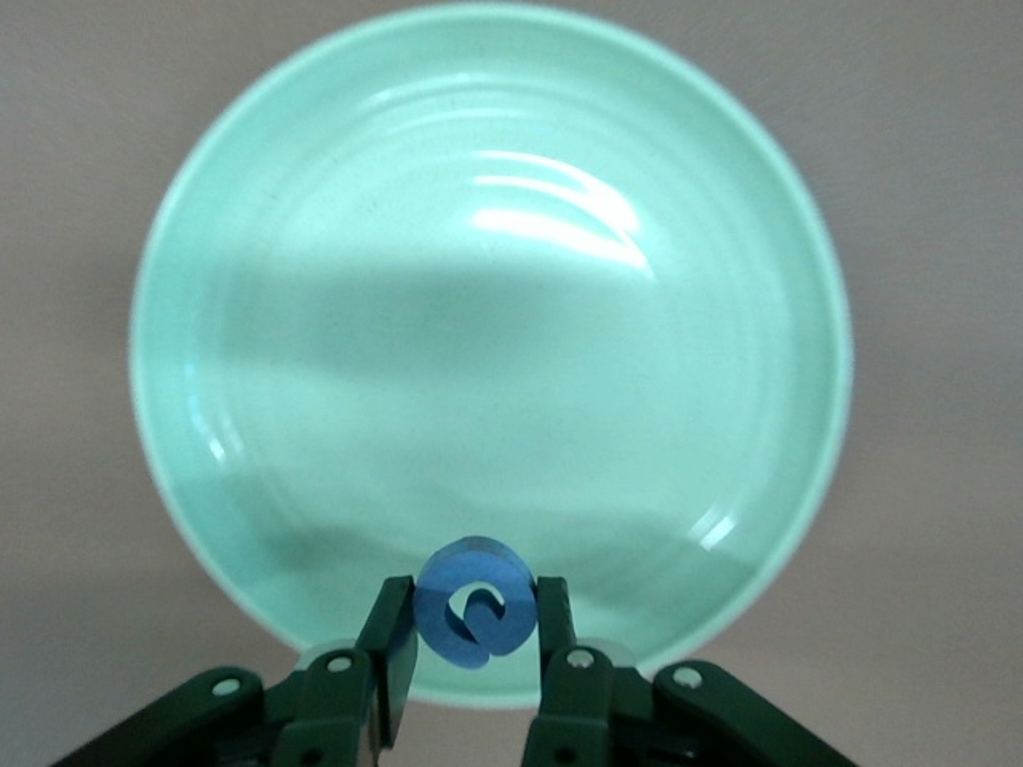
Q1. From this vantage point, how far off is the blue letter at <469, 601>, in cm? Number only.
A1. 14.6

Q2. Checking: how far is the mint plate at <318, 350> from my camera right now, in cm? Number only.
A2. 19.3

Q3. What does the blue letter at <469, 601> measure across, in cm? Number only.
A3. 3.0

